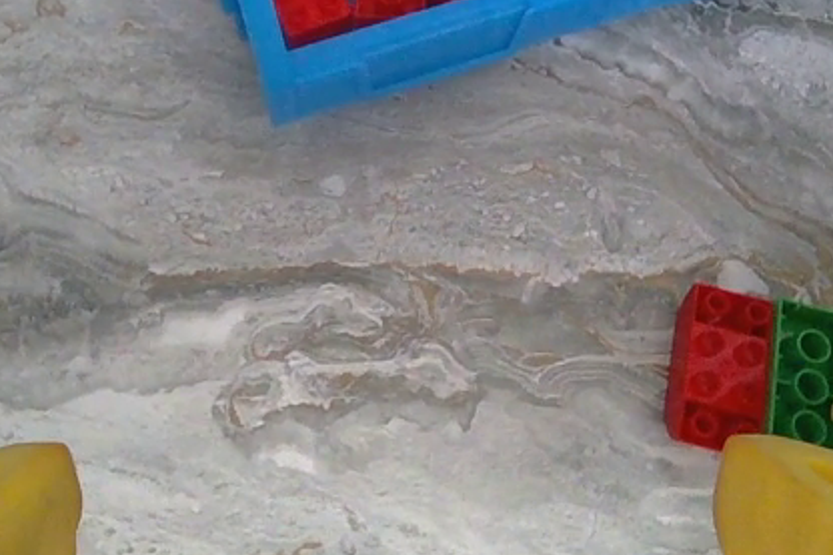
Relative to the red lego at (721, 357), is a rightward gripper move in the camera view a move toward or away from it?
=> toward
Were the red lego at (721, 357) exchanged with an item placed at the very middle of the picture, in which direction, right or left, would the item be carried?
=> right
